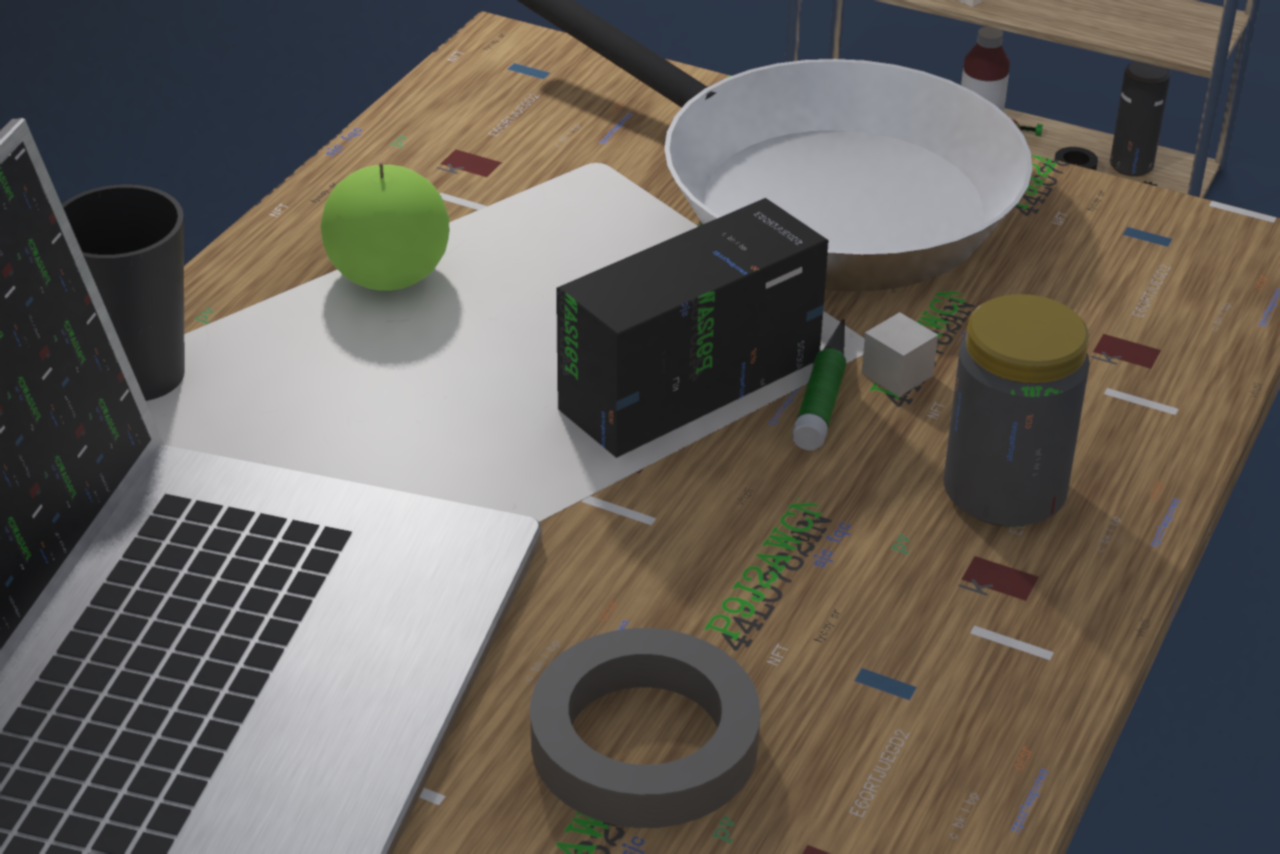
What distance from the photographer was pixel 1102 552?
1253mm

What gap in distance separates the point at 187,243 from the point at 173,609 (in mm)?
1479

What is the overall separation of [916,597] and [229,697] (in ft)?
1.20

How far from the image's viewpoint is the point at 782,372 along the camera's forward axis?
1.37 meters

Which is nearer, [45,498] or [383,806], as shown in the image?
[383,806]

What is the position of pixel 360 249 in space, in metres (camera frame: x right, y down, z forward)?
(-0.171, -0.109, 1.392)

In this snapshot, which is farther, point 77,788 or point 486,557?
point 486,557

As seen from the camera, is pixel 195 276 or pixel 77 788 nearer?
pixel 77 788

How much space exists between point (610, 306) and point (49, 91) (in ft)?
5.87

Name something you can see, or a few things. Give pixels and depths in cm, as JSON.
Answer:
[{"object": "jar", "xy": [1016, 410], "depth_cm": 121.1}, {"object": "box", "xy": [689, 325], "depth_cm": 129.0}]

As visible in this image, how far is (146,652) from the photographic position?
1.16 m

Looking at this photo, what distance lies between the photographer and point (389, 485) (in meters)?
1.29

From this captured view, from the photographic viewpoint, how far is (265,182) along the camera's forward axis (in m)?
2.71

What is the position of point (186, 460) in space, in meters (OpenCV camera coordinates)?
(-0.256, 0.019, 1.285)

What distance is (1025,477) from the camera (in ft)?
4.06

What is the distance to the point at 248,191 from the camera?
2696 millimetres

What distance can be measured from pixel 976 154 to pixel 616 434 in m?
0.39

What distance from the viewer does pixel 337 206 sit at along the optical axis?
4.591ft
